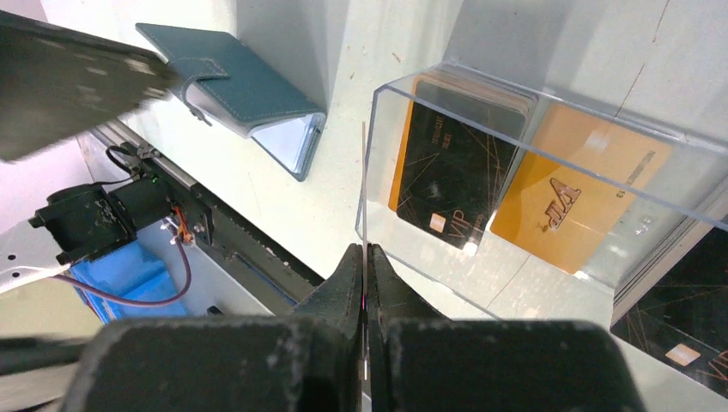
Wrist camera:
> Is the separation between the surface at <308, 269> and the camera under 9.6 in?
no
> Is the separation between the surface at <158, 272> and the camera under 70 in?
yes
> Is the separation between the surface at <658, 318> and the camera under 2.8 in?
no
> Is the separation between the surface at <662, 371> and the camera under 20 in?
yes
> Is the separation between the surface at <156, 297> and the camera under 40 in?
yes
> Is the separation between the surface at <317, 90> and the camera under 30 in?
yes
